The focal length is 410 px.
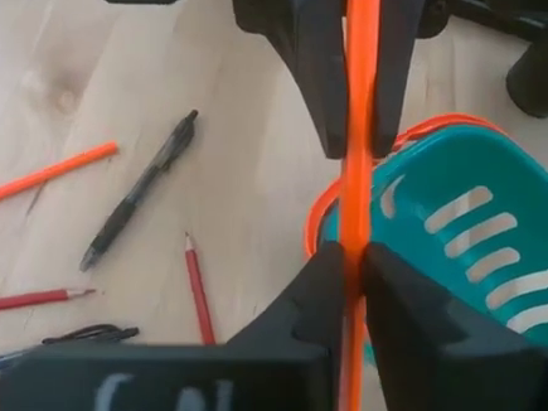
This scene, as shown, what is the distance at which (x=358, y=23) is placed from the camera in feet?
0.310

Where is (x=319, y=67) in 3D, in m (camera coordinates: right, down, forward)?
(0.011, -0.034, 0.099)

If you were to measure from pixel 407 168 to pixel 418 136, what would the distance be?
0.101 ft

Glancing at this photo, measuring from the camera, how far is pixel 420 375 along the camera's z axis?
6.6cm

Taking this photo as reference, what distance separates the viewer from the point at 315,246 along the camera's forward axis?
0.226 metres

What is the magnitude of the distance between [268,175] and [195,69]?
0.109 metres

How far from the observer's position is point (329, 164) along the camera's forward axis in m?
0.338

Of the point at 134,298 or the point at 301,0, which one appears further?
the point at 134,298

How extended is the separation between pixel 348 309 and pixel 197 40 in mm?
314

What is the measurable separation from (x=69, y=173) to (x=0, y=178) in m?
0.043

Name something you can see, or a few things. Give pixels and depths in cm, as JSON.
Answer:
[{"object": "teal basket", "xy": [508, 264], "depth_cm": 31.6}, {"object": "orange pencil", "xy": [353, 174], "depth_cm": 10.0}]

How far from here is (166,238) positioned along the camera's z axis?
0.298 meters

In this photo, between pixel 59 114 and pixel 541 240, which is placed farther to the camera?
pixel 59 114

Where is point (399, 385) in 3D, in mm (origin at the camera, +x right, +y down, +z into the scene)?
(24, 34, 76)

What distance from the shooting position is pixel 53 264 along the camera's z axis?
0.923ft

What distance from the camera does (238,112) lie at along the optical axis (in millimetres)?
338

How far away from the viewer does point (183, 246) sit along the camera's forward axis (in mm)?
298
